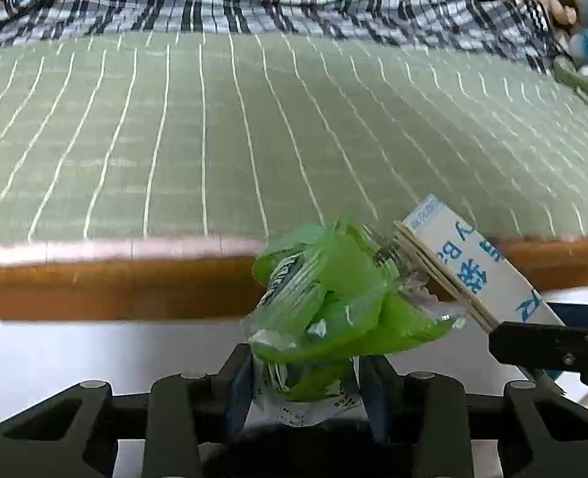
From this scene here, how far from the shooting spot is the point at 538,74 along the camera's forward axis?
561mm

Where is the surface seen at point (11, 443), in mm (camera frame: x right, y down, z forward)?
(-49, 35, 62)

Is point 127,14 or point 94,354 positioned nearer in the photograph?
point 94,354

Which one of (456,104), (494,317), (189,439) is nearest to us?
(189,439)

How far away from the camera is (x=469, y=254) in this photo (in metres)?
0.162

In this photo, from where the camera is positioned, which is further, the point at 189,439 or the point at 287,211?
the point at 287,211

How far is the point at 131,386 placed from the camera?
13.63 inches

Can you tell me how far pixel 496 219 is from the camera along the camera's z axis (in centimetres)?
26.0

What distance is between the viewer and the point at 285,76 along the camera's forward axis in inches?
16.14

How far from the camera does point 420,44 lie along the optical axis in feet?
1.838

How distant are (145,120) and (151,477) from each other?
11.58 inches

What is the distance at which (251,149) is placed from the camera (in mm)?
297

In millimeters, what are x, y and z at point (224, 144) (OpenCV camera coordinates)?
(-46, -63, 298)

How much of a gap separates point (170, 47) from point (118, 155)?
0.217m

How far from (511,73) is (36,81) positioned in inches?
21.22

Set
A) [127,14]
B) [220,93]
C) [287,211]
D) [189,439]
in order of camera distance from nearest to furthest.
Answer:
[189,439] → [287,211] → [220,93] → [127,14]

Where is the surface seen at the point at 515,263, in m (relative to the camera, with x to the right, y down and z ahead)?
(0.136, 0.015, 0.262)

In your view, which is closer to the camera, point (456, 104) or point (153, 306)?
point (153, 306)

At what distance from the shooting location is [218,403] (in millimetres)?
94

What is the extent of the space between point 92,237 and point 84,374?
0.560 ft

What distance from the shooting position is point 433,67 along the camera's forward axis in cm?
47.3

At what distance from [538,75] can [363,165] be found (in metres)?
0.432

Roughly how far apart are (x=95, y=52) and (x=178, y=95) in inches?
5.39
